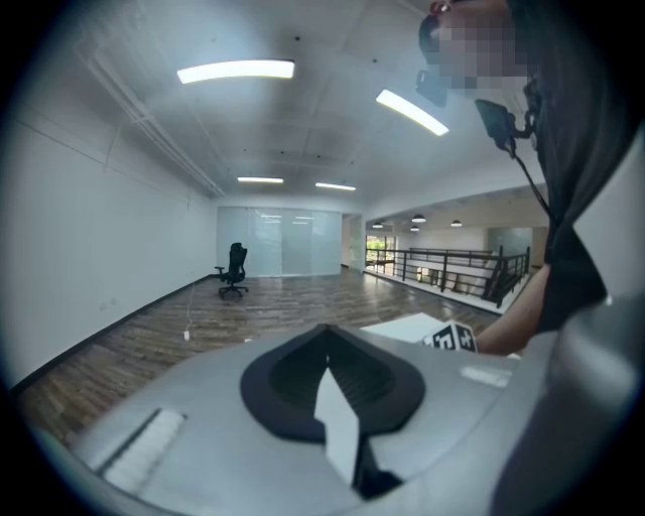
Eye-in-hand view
Point (370, 311) and point (417, 181): which one is nearer to the camera?
Point (370, 311) is closer.

What's the distance between point (366, 257) and point (297, 268)?
The distance is about 2.42 m.

So how far away from us is point (297, 268) in this picture?
About 4.78 m from the camera.

